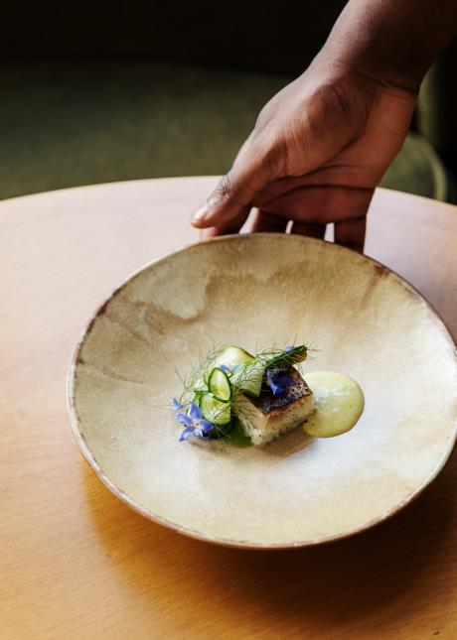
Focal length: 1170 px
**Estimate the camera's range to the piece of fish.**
29.5 in

